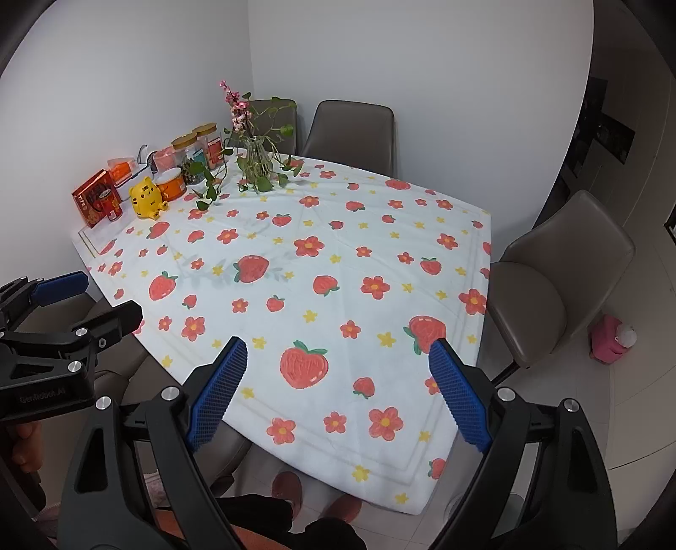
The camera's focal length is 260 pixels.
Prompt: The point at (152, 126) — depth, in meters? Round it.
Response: 0.81 m

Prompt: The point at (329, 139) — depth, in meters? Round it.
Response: 1.16 m

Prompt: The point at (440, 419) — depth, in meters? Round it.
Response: 0.33 m

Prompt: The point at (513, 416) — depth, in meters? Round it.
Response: 0.06 m

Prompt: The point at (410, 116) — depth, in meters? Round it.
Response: 1.04 m

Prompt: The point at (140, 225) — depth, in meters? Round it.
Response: 0.65 m

